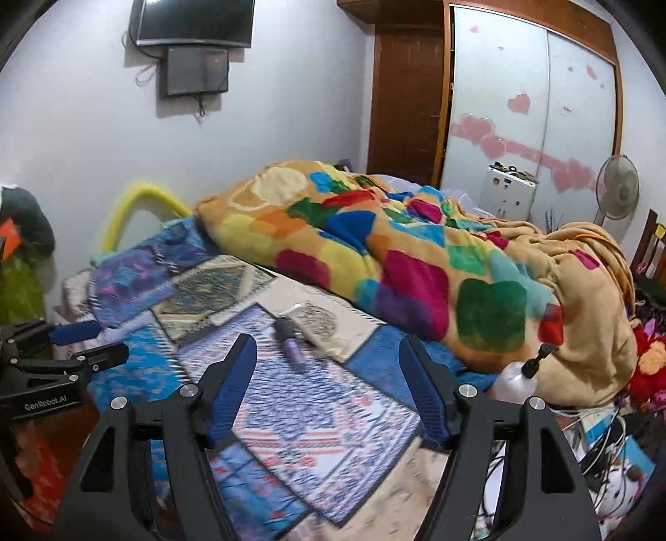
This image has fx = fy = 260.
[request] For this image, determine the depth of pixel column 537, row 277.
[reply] Roughly 41.8 centimetres
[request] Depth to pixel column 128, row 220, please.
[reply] Roughly 99.1 centimetres
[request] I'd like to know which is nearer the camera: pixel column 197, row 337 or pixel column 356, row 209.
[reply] Pixel column 197, row 337
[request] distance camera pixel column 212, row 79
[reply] Roughly 96.4 centimetres
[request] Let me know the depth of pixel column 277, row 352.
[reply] Roughly 35.6 centimetres
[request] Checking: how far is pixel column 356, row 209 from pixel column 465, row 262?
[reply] Roughly 29.6 centimetres
